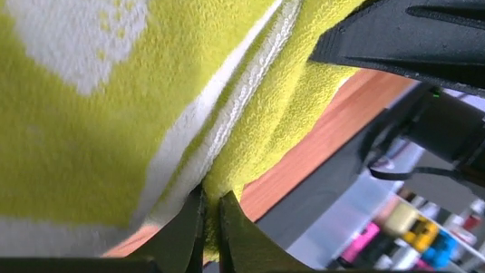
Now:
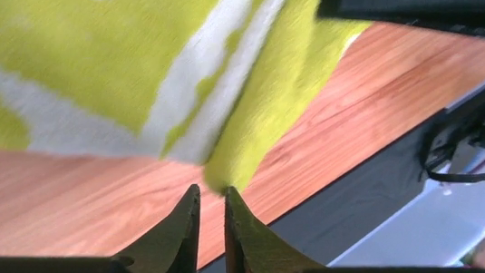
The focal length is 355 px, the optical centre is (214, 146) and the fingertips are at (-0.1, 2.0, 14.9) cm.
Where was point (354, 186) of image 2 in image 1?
[310, 187]
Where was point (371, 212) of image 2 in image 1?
[318, 206]
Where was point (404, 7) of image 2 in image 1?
[404, 57]
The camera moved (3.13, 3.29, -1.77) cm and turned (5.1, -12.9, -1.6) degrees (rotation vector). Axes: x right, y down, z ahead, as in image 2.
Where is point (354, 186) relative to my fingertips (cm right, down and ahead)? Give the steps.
Same point in image 1: (310, 187)
Lens distortion: small
With the camera's turn undone = (310, 187) rotated by (-5.1, 12.9, 1.6) degrees = (404, 229)
Shift in x = 404 - 354 = 50 px
Pixels from centre = 404 - 214 = 190 px
Depth = (focal length · move right - pixels from centre · move ahead) / shift = (355 · 3.13 - 190 · (-1.77)) / 50 = (1111.15 - (-336.3)) / 50 = 1447.45 / 50 = 28.9 cm
Right of the camera = (x - centre x) · depth / focal length = (354 - 214) · 28.9 / 355 = 11.4 cm
Down from the camera = (y - centre y) · depth / focal length = (186 - 146) · 28.9 / 355 = 3.3 cm
Offset = (right, down, depth) - fingertips = (11.4, 3.3, 28.9) - (-0.1, 2.0, 14.9) = (11.5, 1.3, 14.0) cm
Would closing now pinch that exact spot? no
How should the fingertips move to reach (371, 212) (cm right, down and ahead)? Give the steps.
Same point in image 1: (318, 206)
Lens distortion: small
With the camera's turn undone = (318, 206) rotated by (-5.1, 12.9, 1.6) degrees = (414, 251)
Shift in x = 414 - 371 = 43 px
Pixels from centre = 414 - 214 = 200 px
Depth = (focal length · move right - pixels from centre · move ahead) / shift = (355 · 3.13 - 200 · (-1.77)) / 43 = (1111.15 - (-354)) / 43 = 1465.15 / 43 = 34.1 cm
Right of the camera = (x - centre x) · depth / focal length = (371 - 214) · 34.1 / 355 = 15.1 cm
Down from the camera = (y - centre y) · depth / focal length = (212 - 146) · 34.1 / 355 = 6.3 cm
Offset = (right, down, depth) - fingertips = (15.1, 6.3, 34.1) - (-0.1, 2.0, 14.9) = (15.2, 4.3, 19.2) cm
Would closing now pinch that exact spot? no
